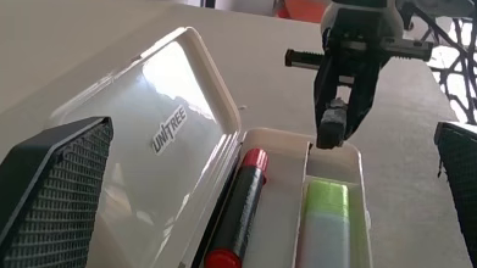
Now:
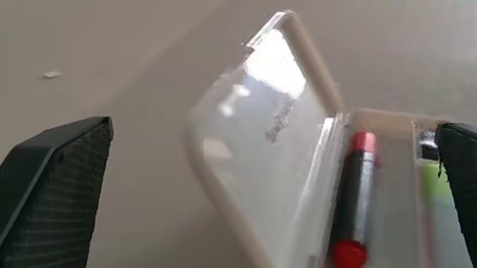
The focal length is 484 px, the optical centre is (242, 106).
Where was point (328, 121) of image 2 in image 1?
[224, 137]
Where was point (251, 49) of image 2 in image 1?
[141, 57]
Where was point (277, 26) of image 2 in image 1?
[177, 40]
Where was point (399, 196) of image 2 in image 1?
[285, 212]
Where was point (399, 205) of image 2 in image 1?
[283, 220]
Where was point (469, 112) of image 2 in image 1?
[365, 139]
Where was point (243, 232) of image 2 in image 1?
[103, 232]
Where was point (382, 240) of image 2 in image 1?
[261, 253]
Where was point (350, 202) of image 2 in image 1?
[232, 215]
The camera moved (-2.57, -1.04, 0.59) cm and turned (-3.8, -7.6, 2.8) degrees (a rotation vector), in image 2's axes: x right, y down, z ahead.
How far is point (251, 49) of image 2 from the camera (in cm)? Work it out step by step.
In image 1: (141, 57)
Lens distortion: small
Corrected for the turn = (141, 57) rotated by (3.8, 7.6, -2.8) degrees = (203, 29)
Parallax in x = 203 - 251 = -48 px
Pixels from centre = 203 - 242 = -39 px
Depth = (focal length × move right - pixels from centre × move ahead) / parallax = (484 × (-2.57) - (-39) × 0.59) / (-48) = (-1243.88 - (-23.01)) / (-48) = -1220.87 / (-48) = 25.4 cm
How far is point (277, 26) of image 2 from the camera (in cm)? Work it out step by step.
In image 1: (177, 40)
Lens distortion: small
Corrected for the turn = (177, 40) rotated by (3.8, 7.6, -2.8) degrees = (237, 9)
Parallax in x = 237 - 277 = -40 px
Pixels from centre = 237 - 242 = -5 px
Depth = (focal length × move right - pixels from centre × move ahead) / parallax = (484 × (-2.57) - (-5) × 0.59) / (-40) = (-1243.88 - (-2.95)) / (-40) = -1240.93 / (-40) = 31.0 cm
